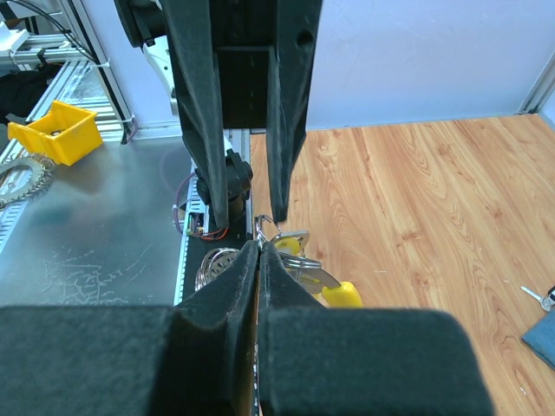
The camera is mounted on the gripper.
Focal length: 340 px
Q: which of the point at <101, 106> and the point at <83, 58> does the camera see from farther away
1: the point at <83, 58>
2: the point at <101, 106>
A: 1
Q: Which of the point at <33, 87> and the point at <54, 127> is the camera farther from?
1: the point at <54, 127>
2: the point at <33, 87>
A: 2
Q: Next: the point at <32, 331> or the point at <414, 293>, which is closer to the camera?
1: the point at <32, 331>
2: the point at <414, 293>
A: 1
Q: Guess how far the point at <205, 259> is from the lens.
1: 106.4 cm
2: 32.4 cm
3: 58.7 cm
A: 3
